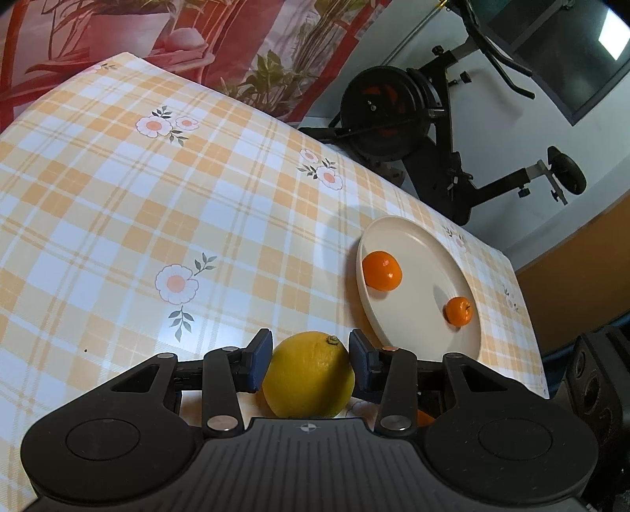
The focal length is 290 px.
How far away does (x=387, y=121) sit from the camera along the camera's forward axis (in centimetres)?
117.3

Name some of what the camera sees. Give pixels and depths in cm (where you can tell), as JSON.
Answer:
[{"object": "smaller", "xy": [458, 311], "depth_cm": 30.7}, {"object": "exercise bike", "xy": [429, 130], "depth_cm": 111.0}, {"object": "orange-and-white checked tablecloth", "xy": [165, 189], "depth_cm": 21.8}, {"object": "larger", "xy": [382, 271], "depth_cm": 26.0}, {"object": "dark window", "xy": [567, 59]}]

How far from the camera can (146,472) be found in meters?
0.04

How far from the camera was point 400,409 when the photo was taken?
65mm

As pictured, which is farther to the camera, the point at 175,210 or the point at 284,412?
the point at 175,210

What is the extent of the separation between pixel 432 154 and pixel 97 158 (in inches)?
48.67

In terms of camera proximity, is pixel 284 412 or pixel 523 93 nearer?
pixel 284 412

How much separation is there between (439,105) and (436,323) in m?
1.09

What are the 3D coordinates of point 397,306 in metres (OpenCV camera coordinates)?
(0.089, 0.040, 0.285)

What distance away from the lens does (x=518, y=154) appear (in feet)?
3.43

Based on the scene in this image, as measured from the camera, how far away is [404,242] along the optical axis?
1.097 ft

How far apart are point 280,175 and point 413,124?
1073 mm

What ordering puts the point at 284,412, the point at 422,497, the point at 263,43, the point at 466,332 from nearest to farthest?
the point at 422,497 < the point at 284,412 < the point at 466,332 < the point at 263,43

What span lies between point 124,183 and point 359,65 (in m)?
1.44

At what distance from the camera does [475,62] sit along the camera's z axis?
100.3cm

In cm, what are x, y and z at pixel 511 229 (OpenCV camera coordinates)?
(100.1, -18.2, 119.5)

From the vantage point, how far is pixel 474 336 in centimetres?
30.6

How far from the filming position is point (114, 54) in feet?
0.93
